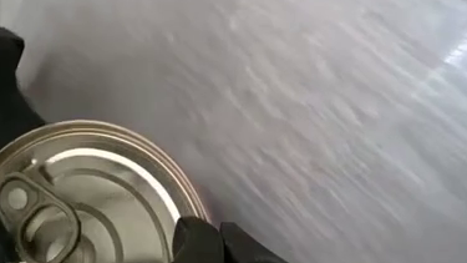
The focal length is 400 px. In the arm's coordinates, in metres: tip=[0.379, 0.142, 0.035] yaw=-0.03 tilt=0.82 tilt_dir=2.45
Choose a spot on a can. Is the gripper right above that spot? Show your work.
Can: at (90, 193)
Where the gripper would land: (277, 233)
Offset right in the image ≈ -0.041 m
Offset up in the image ≈ 0.013 m
Image right, in the arm's axes = (cos(yaw), sin(yaw)) = (cos(-0.03), sin(-0.03)) = (1.000, -0.030)
Image up, in the arm's axes = (-sin(yaw), cos(yaw)) = (0.030, 1.000)
Move = offset right * image right + offset up * image up = -0.041 * (1.000, -0.030) + 0.013 * (0.030, 1.000) = (-0.041, 0.014) m
Target = tip + move = (0.379, 0.142) + (-0.041, 0.014) = (0.338, 0.156) m
Distance to move = sqrt((-0.041)^2 + 0.014^2) = 0.043 m
Lined up (within 0.02 m)? 0.043 >= 0.02, so no
